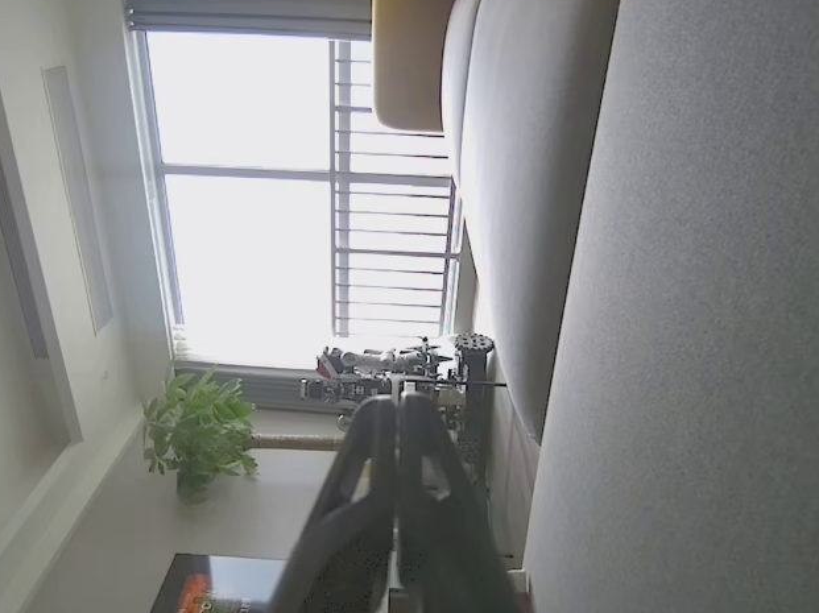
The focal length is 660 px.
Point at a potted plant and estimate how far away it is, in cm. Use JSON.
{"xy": [197, 434], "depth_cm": 354.8}
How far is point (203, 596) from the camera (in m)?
2.882
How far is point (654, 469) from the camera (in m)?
0.292
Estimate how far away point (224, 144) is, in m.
3.703
